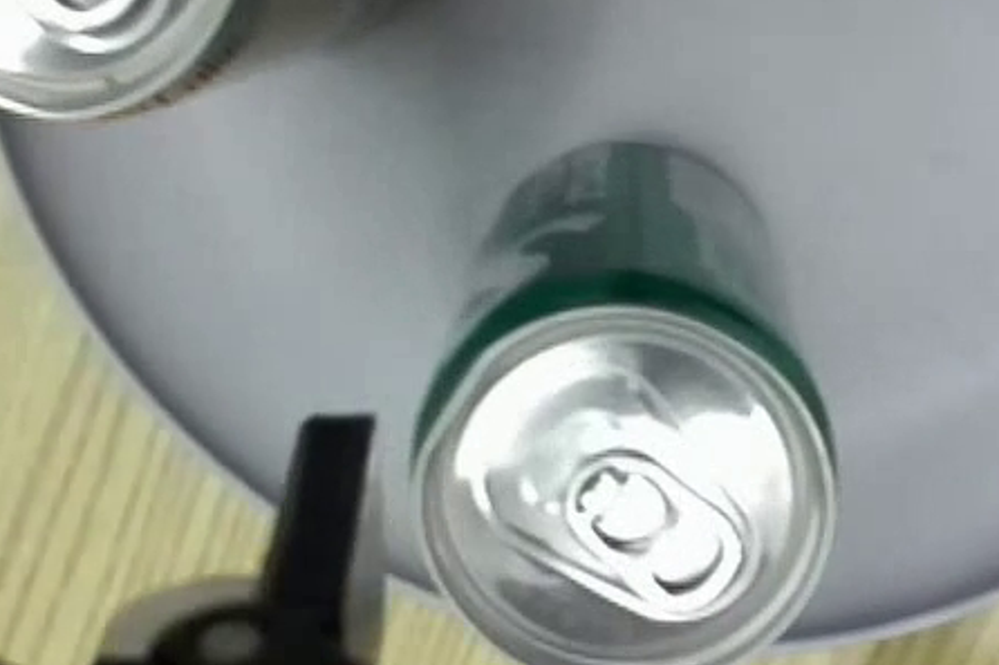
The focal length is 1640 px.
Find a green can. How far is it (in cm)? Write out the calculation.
Location: (623, 464)
Edges: (417, 483), (801, 360)
Size in pixels = sqrt((801 - 417)**2 + (483 - 360)**2) = 403 px
Real size ~ 5.2 cm
Distance = focal length * real size / size in pixels = 1640 * 5.2 / 403 = 21.2 cm
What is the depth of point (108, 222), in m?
0.312
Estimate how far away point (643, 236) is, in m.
0.235
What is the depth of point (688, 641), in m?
0.217
